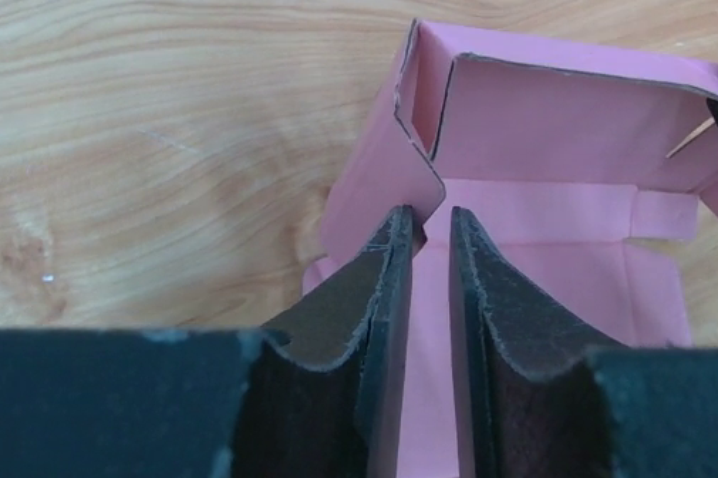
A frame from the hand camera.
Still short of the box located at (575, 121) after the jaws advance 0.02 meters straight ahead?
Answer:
Yes.
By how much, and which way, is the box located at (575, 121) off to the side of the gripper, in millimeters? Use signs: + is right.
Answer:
46
